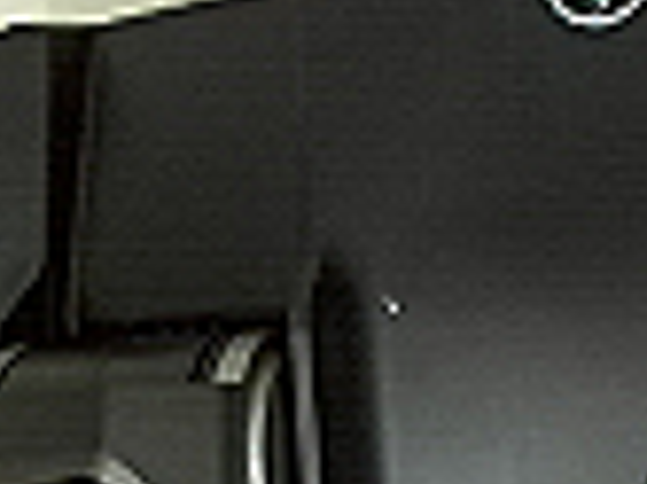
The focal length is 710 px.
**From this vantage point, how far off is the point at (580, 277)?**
Somewhere near 0.378 metres.

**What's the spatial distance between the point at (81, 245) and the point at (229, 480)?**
The distance is about 0.242 metres.

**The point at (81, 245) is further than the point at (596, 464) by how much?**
Close to 0.141 metres.

